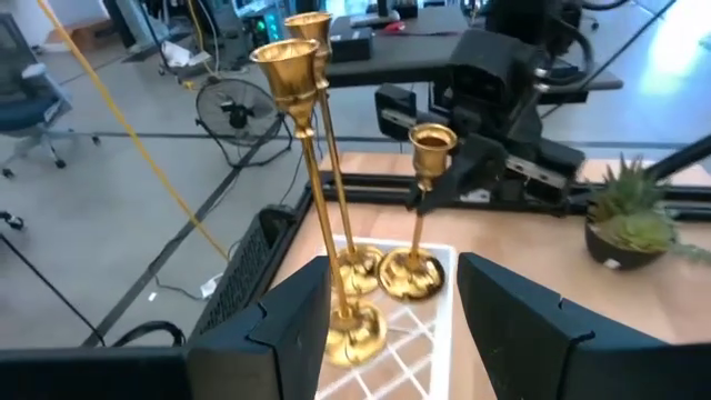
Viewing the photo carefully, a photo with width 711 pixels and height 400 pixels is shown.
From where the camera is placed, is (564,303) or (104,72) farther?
(104,72)

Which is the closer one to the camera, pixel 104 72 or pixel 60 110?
pixel 60 110

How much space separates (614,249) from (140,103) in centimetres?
412.0

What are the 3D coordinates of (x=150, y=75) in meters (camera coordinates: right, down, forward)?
(-2.482, -1.535, 4.259)

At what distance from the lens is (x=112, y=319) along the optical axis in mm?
1569

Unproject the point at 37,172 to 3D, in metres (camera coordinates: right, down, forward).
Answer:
(-2.433, -0.233, 2.696)

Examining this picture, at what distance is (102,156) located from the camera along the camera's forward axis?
2.80 metres

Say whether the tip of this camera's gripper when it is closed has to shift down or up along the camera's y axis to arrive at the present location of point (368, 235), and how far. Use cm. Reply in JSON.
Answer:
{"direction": "down", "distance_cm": 3.5}

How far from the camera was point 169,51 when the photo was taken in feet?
13.30

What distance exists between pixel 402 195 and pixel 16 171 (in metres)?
3.40

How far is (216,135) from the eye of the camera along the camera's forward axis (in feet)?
7.84

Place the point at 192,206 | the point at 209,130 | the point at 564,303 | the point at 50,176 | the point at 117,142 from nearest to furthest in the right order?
the point at 564,303 → the point at 192,206 → the point at 209,130 → the point at 50,176 → the point at 117,142

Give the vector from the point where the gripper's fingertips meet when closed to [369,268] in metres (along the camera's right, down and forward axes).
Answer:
(0.001, 0.044, 0.241)

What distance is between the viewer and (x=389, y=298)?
0.33 m

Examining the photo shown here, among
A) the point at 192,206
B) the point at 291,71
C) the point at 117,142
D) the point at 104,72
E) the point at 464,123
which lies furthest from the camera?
the point at 104,72

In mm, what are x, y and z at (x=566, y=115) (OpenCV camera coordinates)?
(1513, -645, 2602)

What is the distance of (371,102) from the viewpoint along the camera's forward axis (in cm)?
298.5

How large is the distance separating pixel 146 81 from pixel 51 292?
3130 millimetres

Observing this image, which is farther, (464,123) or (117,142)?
(117,142)

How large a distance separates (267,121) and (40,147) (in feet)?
6.96

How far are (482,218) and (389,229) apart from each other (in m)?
0.16

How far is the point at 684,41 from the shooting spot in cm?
338.0

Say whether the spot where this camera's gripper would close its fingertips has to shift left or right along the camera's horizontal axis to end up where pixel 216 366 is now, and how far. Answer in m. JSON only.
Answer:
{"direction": "left", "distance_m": 0.026}

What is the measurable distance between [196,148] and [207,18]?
2.12 meters

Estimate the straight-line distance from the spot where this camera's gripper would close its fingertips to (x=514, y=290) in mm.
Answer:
40

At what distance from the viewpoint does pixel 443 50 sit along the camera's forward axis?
2.924 feet

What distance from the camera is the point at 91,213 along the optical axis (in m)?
2.21
